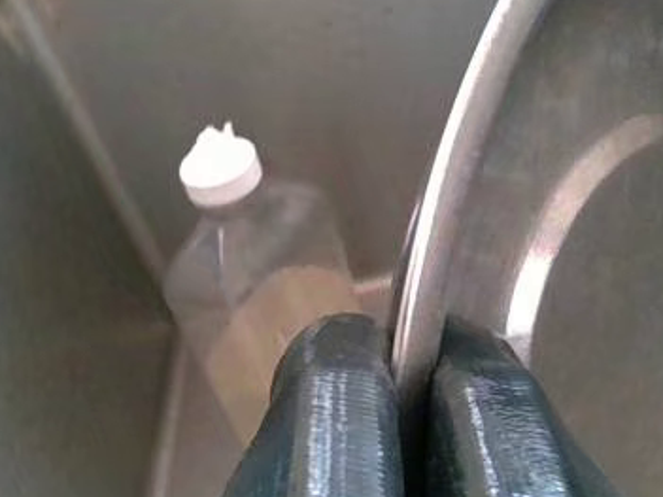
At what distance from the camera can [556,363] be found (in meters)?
0.131

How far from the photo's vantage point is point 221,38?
34.0 cm

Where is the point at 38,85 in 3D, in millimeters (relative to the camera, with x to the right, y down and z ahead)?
(-129, -72, 336)

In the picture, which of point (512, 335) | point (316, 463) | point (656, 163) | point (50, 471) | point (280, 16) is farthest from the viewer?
point (280, 16)

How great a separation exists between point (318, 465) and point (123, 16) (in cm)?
30.9

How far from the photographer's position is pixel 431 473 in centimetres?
7.1

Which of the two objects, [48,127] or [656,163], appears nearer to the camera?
[656,163]

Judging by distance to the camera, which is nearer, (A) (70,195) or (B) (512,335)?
(B) (512,335)

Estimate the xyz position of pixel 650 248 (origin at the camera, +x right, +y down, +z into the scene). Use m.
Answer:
(0.062, 0.000, 0.145)

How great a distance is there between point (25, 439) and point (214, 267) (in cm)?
9.3

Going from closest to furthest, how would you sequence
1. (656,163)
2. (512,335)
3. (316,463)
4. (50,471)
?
1. (316,463)
2. (512,335)
3. (656,163)
4. (50,471)

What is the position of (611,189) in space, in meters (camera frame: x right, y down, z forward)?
(0.051, -0.011, 0.137)

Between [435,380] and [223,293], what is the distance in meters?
0.220

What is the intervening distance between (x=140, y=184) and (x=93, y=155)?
0.027 meters

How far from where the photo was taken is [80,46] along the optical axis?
0.341 meters

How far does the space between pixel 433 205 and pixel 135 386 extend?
31.2cm

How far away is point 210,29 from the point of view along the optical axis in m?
0.337

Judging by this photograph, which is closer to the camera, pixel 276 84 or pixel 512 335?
pixel 512 335

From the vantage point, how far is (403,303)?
80 millimetres

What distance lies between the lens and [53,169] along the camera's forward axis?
33.3 centimetres

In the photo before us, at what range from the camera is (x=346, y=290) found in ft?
1.112

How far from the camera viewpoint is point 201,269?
291 mm
